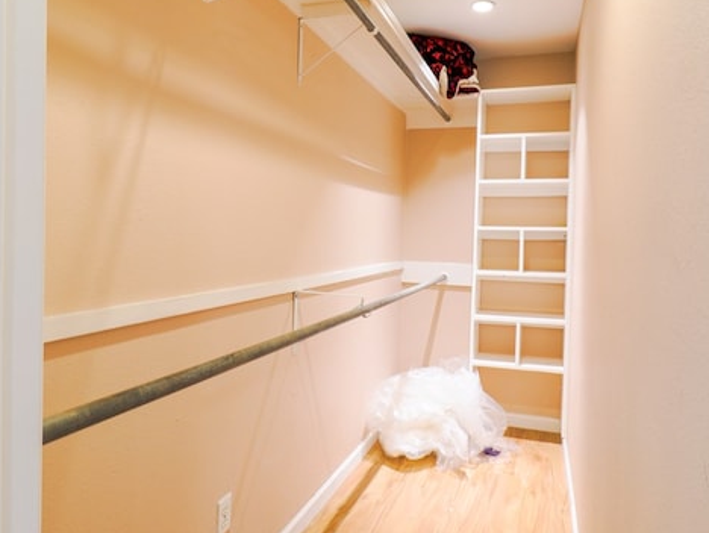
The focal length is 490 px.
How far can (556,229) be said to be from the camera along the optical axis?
2958 mm

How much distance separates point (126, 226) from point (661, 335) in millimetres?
1153

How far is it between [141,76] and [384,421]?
7.50 ft

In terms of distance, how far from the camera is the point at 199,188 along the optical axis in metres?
1.45

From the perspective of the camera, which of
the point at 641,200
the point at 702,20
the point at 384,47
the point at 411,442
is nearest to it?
the point at 702,20

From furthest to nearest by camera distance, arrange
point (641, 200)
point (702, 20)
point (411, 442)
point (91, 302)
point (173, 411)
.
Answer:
point (411, 442) > point (173, 411) > point (91, 302) > point (641, 200) > point (702, 20)

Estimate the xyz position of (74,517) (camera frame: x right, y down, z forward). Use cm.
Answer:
(-61, 54, 113)

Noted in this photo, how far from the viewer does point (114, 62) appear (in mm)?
1144

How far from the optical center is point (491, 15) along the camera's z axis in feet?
8.63

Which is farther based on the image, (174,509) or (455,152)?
(455,152)

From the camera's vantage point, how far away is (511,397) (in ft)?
11.1

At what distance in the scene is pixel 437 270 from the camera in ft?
11.4

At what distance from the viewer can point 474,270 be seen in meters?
3.19

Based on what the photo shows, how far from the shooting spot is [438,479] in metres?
2.61

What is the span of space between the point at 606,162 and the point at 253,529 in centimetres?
172

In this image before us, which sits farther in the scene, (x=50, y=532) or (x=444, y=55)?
(x=444, y=55)

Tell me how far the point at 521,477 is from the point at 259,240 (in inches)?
76.7

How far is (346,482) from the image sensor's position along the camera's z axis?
2.57 meters

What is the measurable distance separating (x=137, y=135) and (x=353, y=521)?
1866 mm

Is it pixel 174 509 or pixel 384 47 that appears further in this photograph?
pixel 384 47

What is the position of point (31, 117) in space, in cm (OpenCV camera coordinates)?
(-33, -16, 52)

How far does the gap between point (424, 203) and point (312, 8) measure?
6.01 ft

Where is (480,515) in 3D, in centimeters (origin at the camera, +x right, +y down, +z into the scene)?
(59, 115, 228)
